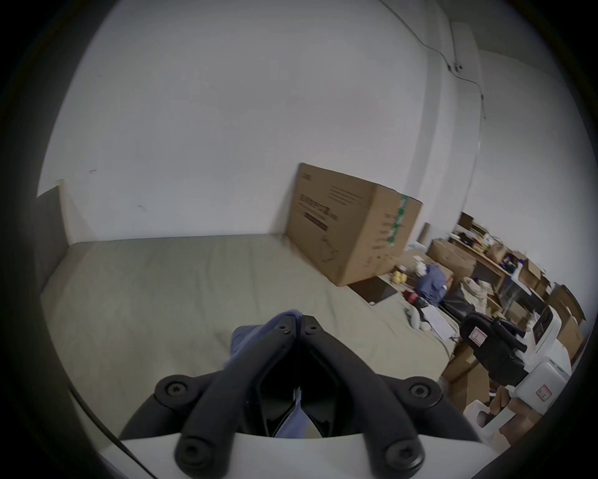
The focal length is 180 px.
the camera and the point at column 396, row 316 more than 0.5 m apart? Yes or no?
yes

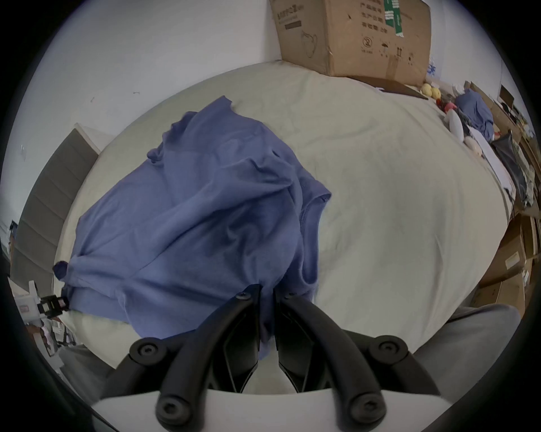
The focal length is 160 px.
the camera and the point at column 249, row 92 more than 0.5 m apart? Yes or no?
no

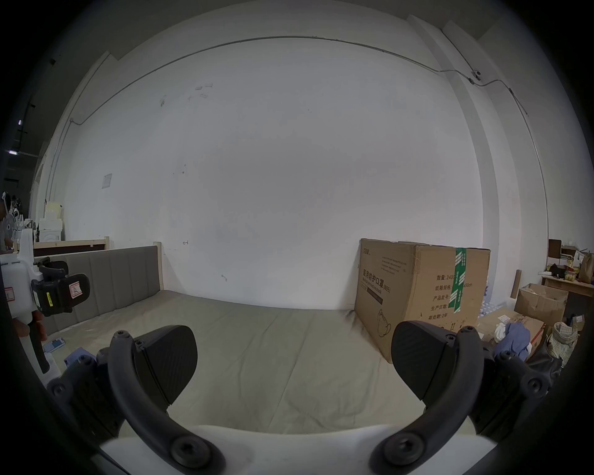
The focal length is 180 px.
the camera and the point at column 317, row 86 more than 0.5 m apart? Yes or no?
yes

